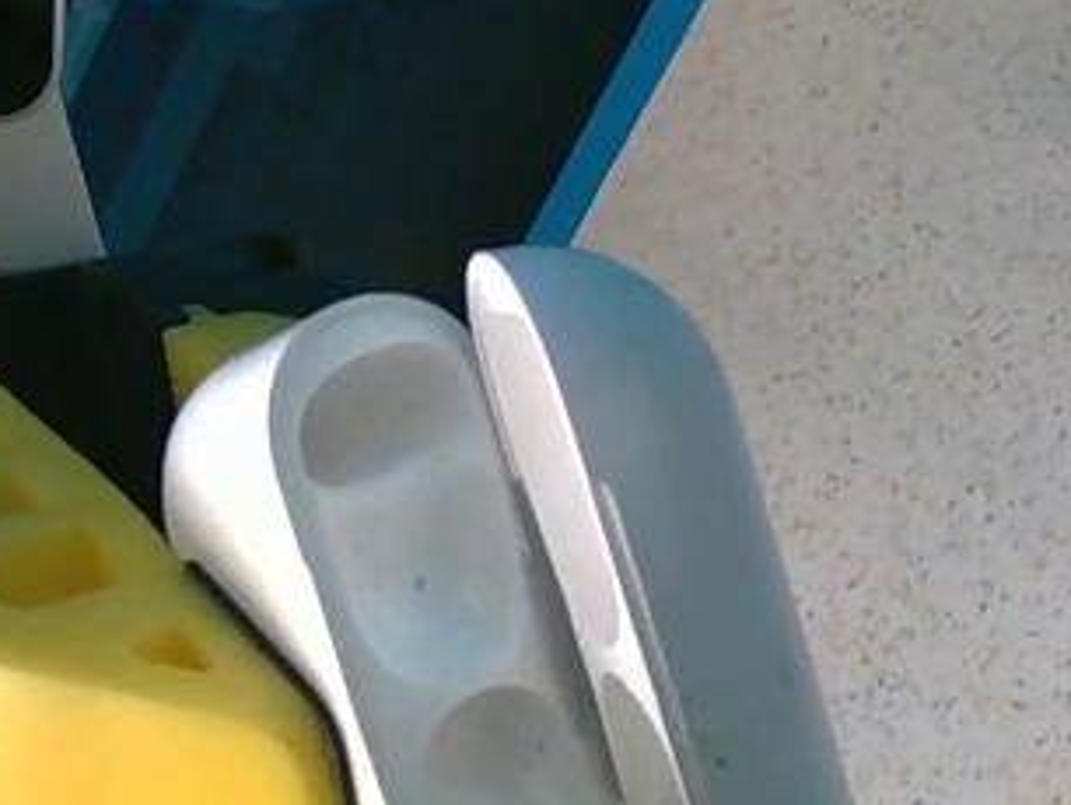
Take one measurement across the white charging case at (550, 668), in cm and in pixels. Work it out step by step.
True span ≈ 3.4 cm
Opposite edges: (341, 740), (785, 588)
Span in pixels = √((785 − 341)² + (740 − 588)²) = 469 px
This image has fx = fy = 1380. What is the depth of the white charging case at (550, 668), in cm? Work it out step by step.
Distance from the camera = focal length × true span ÷ span in pixels = 1380 × 3.4 ÷ 469 = 10.0 cm
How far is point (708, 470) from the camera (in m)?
0.10
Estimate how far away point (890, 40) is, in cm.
51.8
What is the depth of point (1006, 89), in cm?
45.4
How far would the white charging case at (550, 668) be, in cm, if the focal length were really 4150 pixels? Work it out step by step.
Distance from the camera = focal length × true span ÷ span in pixels = 4150 × 3.4 ÷ 469 = 30.1 cm
